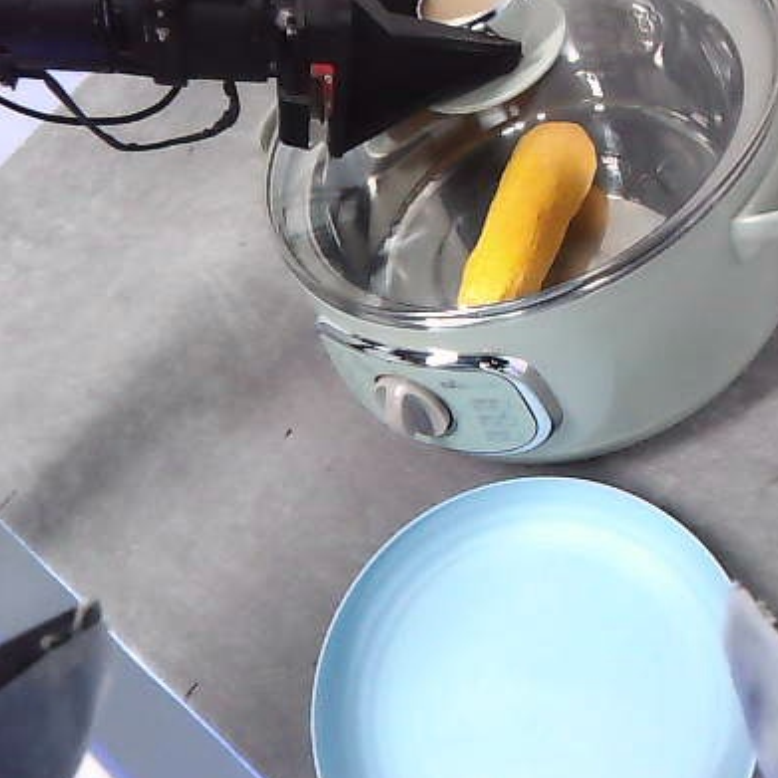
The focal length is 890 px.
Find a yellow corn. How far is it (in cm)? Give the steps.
Position in the image: (530, 209)
Endpoints: (491, 202), (564, 238)
Size in the image = sqrt((564 - 491)**2 + (238 - 202)**2) = 81 px
Physical size ~ 4.1 cm
Depth = focal length * physical size / size in the image = 890 * 4.1 / 81 = 45.0 cm
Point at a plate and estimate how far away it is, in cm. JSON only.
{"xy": [530, 693], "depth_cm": 40.7}
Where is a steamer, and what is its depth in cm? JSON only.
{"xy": [669, 355], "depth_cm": 38.0}
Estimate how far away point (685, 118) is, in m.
0.46
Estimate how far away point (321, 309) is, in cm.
40.4
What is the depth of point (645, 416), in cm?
40.9
